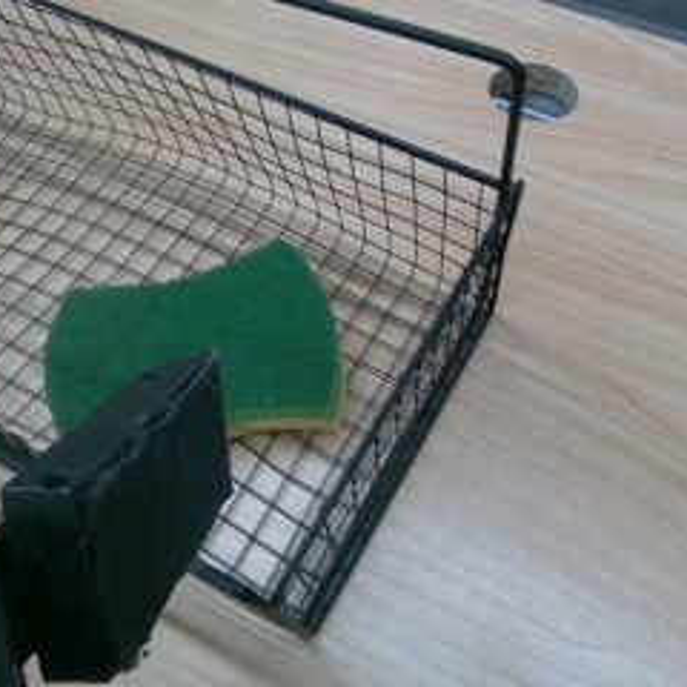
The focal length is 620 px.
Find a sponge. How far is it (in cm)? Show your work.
Position in the image: (244, 310)
Endpoints: (46, 351), (334, 333)
Apparent span = √((334 - 46)² + (351 - 333)²) = 289 px
Physical span ≈ 10.1 cm
Distance from the camera = focal length × physical span / apparent span = 620 × 10.1 / 289 = 21.7 cm
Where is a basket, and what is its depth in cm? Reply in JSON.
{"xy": [150, 161], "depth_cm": 29.8}
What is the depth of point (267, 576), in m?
0.206
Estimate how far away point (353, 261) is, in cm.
27.4
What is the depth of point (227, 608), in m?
0.201
